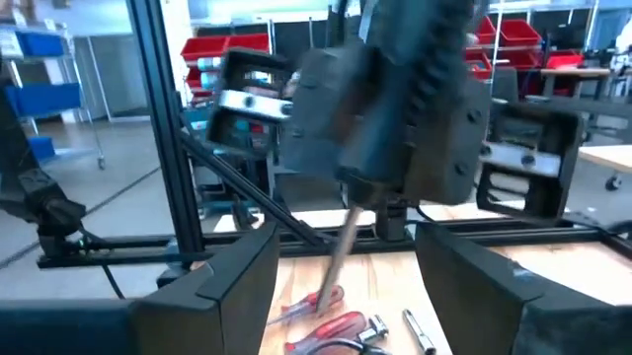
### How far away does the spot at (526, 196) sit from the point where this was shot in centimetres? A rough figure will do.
Somewhere near 16 cm.

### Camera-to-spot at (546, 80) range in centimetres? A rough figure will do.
354 cm or so.

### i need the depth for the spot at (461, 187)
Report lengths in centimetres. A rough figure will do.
Around 13 cm.

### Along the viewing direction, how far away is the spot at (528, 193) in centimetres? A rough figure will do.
I'd say 16 cm.

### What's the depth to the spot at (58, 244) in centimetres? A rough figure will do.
Close to 55 cm.

